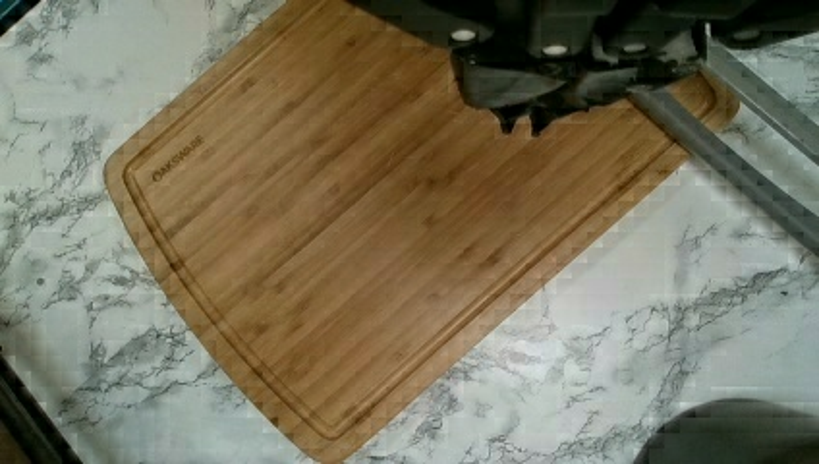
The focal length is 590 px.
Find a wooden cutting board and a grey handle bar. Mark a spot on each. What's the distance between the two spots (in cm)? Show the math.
Wooden cutting board: pixel (387, 223), depth ≈ 44.1 cm
Grey handle bar: pixel (721, 161), depth ≈ 40.5 cm
Difference across the image ≈ 23.2 cm
Depth difference = 44.1 − 40.5 = 3.6 cm
Straight-line distance = √(difference across the image² + depth difference²) = √(23.2² + 3.6²) = 23.5 cm
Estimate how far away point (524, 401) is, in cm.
42.6
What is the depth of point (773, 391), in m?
0.409
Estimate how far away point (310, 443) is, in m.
0.430
